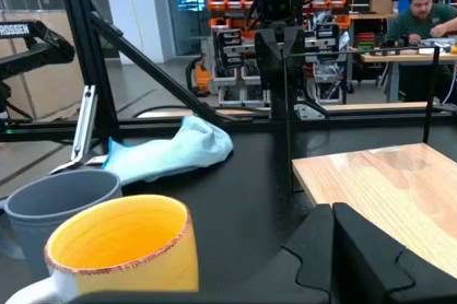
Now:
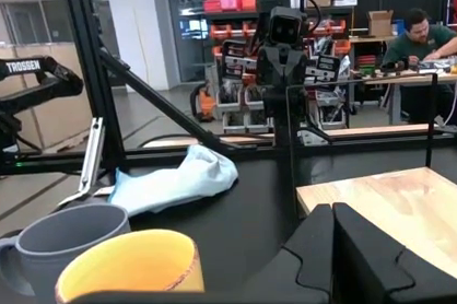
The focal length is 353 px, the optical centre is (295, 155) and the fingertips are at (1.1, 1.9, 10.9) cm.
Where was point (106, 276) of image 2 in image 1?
[95, 240]
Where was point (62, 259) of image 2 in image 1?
[52, 223]
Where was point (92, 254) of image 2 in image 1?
[81, 217]
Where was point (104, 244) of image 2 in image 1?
[94, 208]
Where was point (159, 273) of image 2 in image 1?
[149, 239]
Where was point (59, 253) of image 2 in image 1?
[49, 216]
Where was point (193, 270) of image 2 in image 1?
[186, 236]
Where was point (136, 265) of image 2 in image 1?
[125, 230]
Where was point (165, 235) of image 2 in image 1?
[157, 201]
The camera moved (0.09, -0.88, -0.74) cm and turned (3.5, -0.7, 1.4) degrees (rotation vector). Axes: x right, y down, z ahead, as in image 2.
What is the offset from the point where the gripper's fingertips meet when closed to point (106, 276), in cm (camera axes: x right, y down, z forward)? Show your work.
Same point in image 1: (95, 240)
Lens distortion: small, but the shift is too small to rely on once the turn is undone
Depth: about 25.1 cm
Right of the camera: about -13.6 cm
Down from the camera: about 8.7 cm
Offset = (right, down, depth) - fingertips = (-13.6, 8.7, 25.1) - (1.1, 1.9, 10.9) = (-14.7, 6.8, 14.2) cm
If I closed now, would that point be between the fingertips? no
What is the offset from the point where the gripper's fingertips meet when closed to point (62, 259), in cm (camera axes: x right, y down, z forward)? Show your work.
Same point in image 1: (52, 223)
Lens distortion: small
Corrected for the turn = (52, 223) rotated by (-3.5, 0.7, -1.4) degrees = (57, 251)
Shift in y = 251 - 259 = -8 px, too small to triangulate
Depth: about 27.7 cm
Right of the camera: about -18.5 cm
Down from the camera: about 8.3 cm
Offset = (right, down, depth) - fingertips = (-18.5, 8.3, 27.7) - (1.1, 1.9, 10.9) = (-19.6, 6.4, 16.8) cm
If I closed now, would that point be between the fingertips? no
